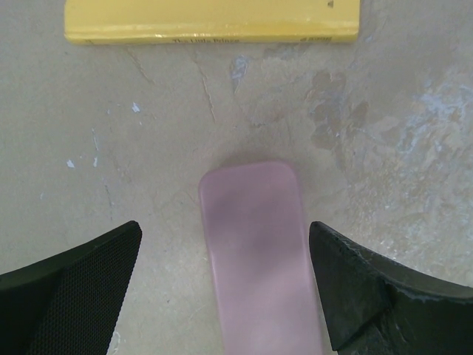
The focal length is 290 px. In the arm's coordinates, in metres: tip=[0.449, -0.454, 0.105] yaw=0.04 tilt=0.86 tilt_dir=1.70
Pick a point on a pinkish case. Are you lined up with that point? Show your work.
Pinkish case: pixel (255, 232)
Where the gripper would land if it went straight down: (234, 218)
Gap right in the image ≈ 0.014 m
Gap up in the image ≈ -0.010 m
Image right, in the arm's axes = (cos(yaw), sin(yaw)) = (cos(0.04), sin(0.04)) = (0.999, 0.040)
Image up, in the arm's axes = (-sin(yaw), cos(yaw)) = (-0.040, 0.999)
Move = gap right × image right + gap up × image up = 0.014 × (0.999, 0.040) + (-0.010) × (-0.040, 0.999) = (0.014, -0.009) m
New position = tip + move = (0.449, -0.454) + (0.014, -0.009) = (0.463, -0.463) m
Length of the move = √(0.014² + (-0.009)²) = 0.017 m
Lined up (within 0.02 m)? 0.017 < 0.02, so yes
